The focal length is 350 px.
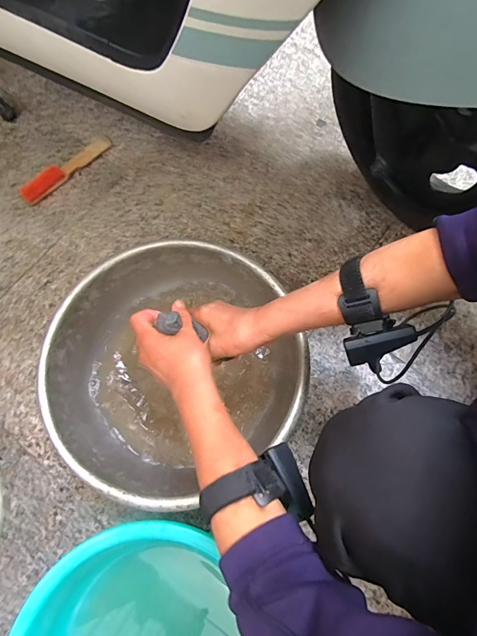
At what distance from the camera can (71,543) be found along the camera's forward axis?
0.532 metres

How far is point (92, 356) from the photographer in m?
0.567

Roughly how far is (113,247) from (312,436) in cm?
49.9

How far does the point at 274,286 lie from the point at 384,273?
21.0cm

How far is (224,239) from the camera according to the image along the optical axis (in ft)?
2.236

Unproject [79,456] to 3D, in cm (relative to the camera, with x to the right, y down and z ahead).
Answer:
(-20.9, 18.2, 45.9)

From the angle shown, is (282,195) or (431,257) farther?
(282,195)

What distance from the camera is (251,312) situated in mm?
384

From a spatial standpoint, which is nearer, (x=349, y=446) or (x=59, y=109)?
(x=349, y=446)

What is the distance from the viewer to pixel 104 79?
0.460 metres

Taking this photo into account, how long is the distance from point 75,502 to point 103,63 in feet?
2.014

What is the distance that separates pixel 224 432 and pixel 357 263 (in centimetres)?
20.2

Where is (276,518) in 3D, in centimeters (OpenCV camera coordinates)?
(3.1, 16.3, 28.6)

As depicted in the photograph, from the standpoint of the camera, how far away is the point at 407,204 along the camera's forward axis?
62.0cm

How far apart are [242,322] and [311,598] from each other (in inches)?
9.47

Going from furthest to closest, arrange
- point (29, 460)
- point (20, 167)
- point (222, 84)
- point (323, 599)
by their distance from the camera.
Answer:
1. point (20, 167)
2. point (29, 460)
3. point (222, 84)
4. point (323, 599)

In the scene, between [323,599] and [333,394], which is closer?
[323,599]

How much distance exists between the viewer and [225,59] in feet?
1.159

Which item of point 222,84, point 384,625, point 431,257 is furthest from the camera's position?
point 222,84

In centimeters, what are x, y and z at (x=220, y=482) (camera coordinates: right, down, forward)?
(-1.5, 13.8, 29.4)

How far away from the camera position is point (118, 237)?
0.688m

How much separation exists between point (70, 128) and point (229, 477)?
0.794 metres

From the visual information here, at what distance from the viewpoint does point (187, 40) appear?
13.49 inches
